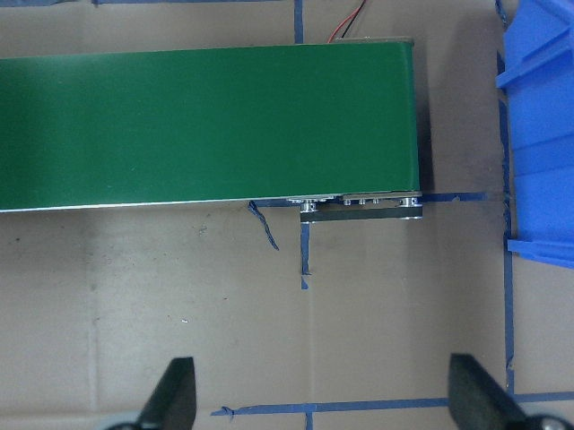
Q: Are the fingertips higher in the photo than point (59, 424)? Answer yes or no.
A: Yes.
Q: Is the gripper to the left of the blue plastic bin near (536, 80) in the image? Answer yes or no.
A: yes
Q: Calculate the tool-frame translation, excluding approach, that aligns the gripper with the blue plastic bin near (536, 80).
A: It's 23.8 cm to the right and 16.5 cm up.
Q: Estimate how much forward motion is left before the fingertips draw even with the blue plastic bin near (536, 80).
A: 28.1 cm ahead.
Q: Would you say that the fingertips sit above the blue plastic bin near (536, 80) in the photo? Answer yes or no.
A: No.
